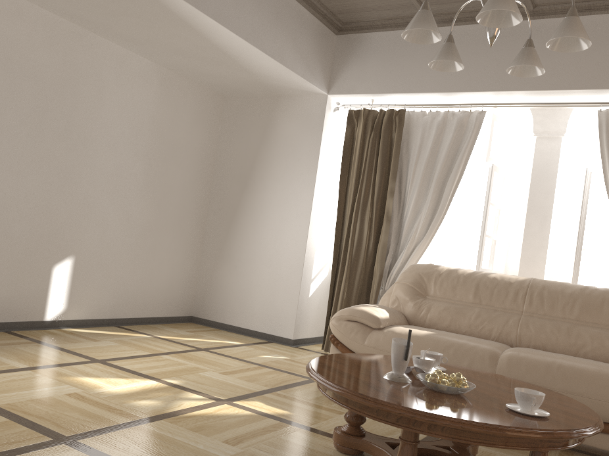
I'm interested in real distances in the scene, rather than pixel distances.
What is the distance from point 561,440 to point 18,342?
10.9 feet

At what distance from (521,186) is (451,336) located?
7.60ft

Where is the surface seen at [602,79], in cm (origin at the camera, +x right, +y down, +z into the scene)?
(213, -106, 419)

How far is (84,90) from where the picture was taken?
14.8 ft

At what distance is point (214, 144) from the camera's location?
231 inches

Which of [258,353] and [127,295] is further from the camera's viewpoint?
[127,295]

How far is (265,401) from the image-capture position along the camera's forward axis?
3.23 m

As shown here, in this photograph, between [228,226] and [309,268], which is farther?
[228,226]

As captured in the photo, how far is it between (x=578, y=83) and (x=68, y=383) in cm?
393

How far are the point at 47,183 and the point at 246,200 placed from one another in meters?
1.90

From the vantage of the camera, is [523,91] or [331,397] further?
[523,91]

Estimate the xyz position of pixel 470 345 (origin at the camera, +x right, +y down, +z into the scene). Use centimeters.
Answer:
(95, 67, 333)

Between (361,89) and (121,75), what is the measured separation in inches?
80.2

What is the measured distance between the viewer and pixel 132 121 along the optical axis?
494cm

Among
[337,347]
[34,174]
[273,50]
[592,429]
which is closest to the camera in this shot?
[592,429]

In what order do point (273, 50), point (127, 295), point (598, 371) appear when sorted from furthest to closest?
point (127, 295)
point (273, 50)
point (598, 371)

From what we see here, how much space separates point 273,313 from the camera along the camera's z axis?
536cm

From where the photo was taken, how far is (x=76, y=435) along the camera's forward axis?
2298 mm

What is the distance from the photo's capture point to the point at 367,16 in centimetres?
496

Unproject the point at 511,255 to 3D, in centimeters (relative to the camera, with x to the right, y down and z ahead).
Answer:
(189, 26, 534)

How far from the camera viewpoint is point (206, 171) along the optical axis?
581 centimetres

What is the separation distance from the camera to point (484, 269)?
489cm

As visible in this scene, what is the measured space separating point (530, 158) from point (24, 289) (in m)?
4.32
